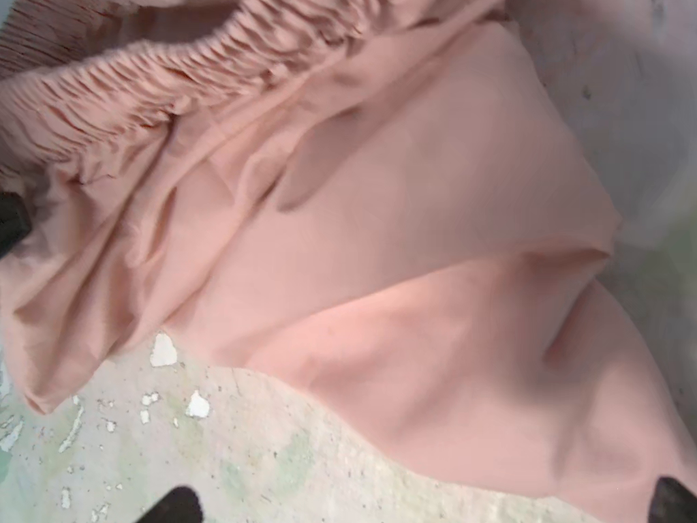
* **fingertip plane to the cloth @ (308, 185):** 7.6cm.
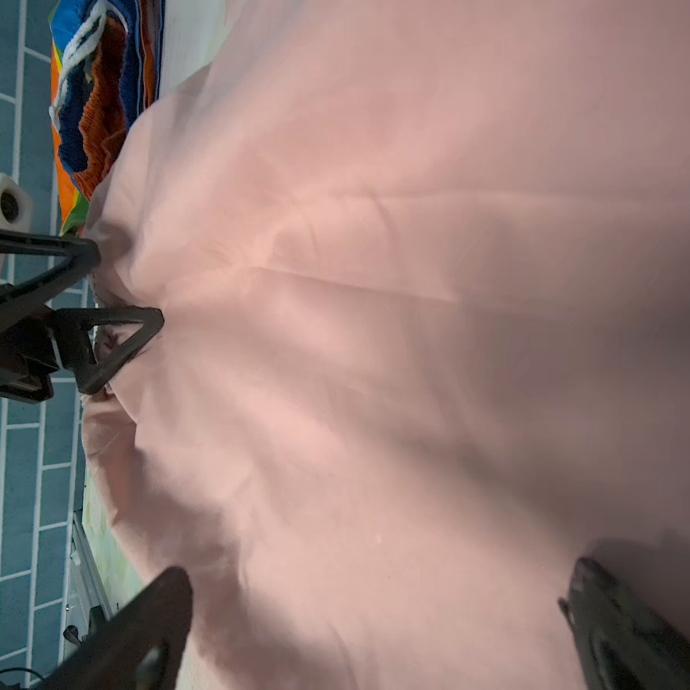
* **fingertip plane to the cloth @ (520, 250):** 4.1cm.
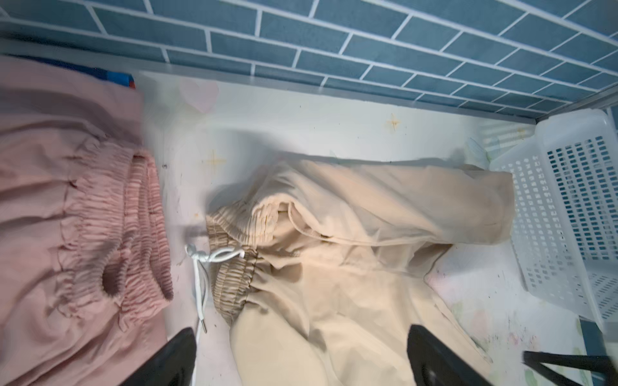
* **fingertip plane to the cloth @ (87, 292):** 6.5cm.
